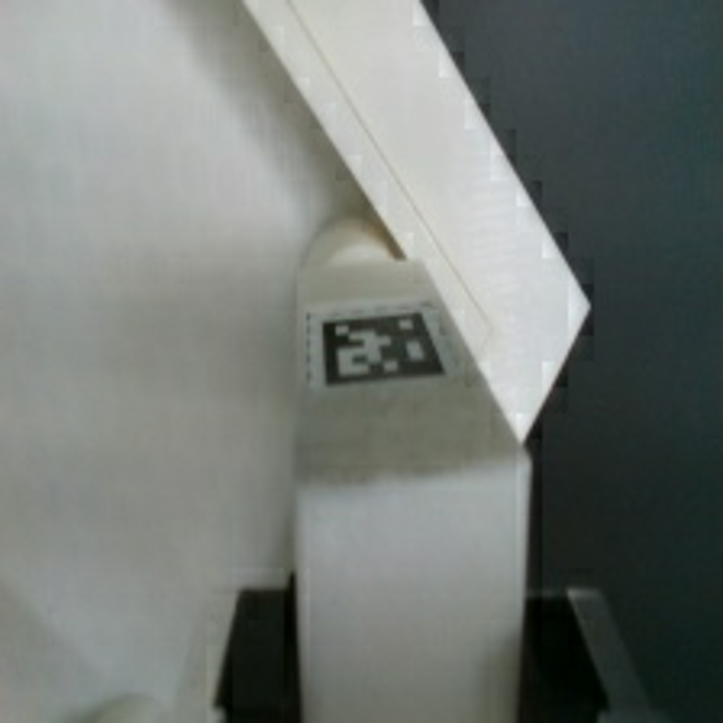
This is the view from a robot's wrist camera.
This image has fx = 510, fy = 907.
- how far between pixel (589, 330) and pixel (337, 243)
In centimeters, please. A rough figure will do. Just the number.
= 9
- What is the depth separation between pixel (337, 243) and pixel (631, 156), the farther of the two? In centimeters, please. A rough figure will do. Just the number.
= 3
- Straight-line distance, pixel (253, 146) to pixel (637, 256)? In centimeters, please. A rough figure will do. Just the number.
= 13
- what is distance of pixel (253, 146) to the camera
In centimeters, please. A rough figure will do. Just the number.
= 14
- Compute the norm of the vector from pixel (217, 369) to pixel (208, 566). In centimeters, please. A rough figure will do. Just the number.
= 4
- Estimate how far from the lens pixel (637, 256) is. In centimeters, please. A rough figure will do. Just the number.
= 17
